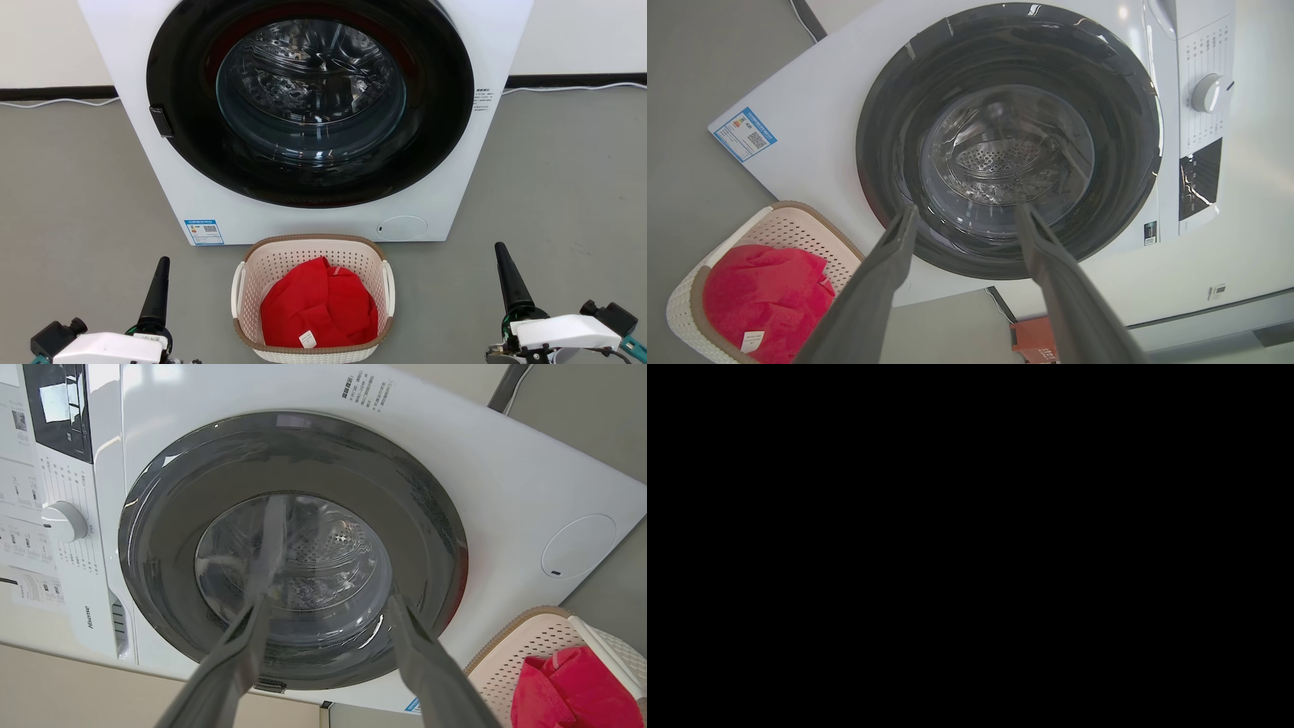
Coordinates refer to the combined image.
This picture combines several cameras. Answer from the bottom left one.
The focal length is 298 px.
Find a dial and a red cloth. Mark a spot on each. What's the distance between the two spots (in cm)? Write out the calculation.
Dial: pixel (65, 522), depth ≈ 36.7 cm
Red cloth: pixel (581, 710), depth ≈ 37.4 cm
Gap in the image plane ≈ 70.4 cm
Depth gap = 37.4 - 36.7 = 0.7 cm
Total distance = √(gap in the image plane² + depth gap²) = √(70.4² + 0.7²) = 70.4 cm
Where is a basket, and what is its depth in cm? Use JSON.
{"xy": [544, 638], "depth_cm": 41.8}
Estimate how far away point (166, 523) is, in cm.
36.4
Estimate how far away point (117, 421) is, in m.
0.319
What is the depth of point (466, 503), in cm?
36.7
